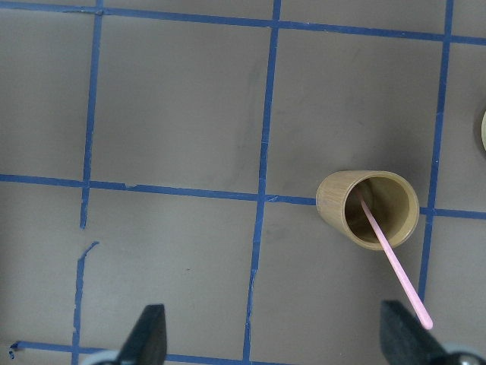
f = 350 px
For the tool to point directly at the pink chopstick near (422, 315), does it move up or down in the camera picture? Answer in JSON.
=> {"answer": "down"}
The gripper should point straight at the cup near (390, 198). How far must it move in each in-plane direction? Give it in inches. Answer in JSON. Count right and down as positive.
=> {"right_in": 6.3, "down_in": -0.4}
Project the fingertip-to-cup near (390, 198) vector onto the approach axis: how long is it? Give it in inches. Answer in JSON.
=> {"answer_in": 10.3}
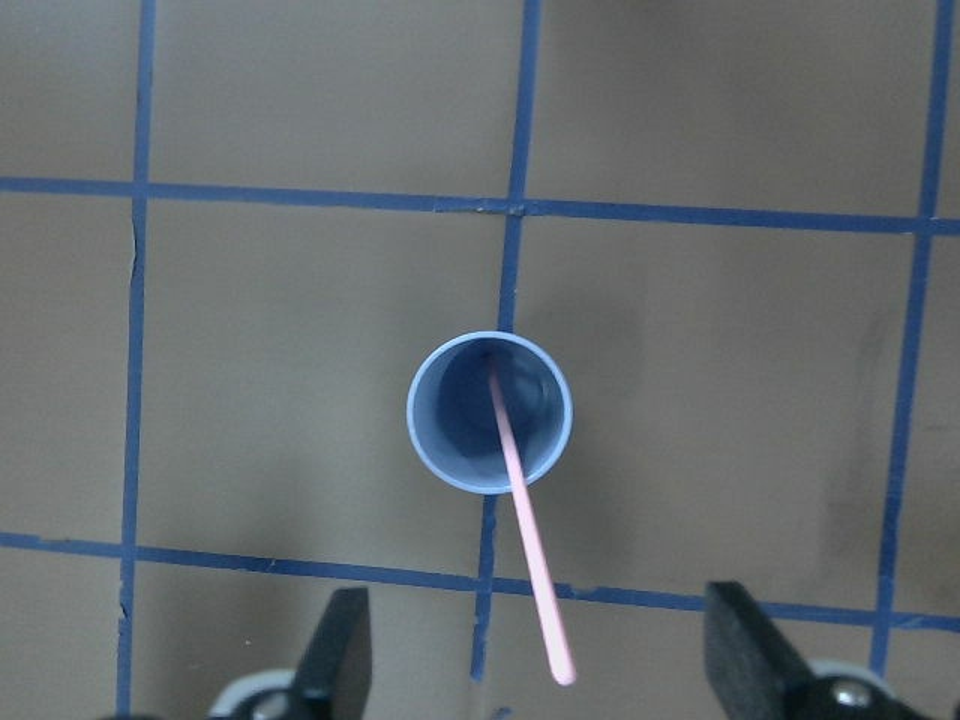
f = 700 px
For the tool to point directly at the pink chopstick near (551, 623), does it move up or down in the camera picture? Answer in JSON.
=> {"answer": "down"}
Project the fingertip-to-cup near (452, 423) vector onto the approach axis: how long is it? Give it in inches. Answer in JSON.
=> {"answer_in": 10.1}
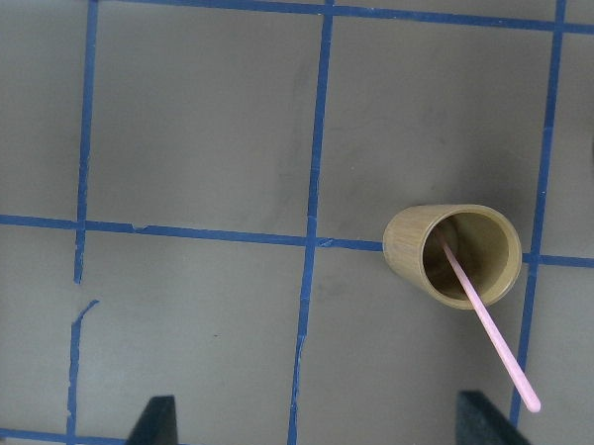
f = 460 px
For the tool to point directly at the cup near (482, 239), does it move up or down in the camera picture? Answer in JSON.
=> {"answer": "up"}
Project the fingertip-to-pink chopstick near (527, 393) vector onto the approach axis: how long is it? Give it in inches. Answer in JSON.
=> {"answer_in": 4.9}
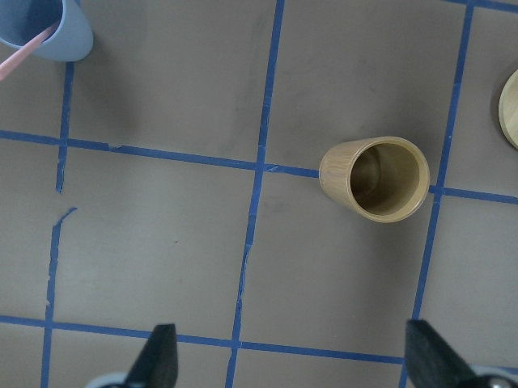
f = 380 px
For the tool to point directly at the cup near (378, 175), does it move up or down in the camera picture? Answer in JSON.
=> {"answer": "up"}
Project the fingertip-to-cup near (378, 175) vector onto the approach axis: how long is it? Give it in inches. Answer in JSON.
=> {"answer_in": 12.4}
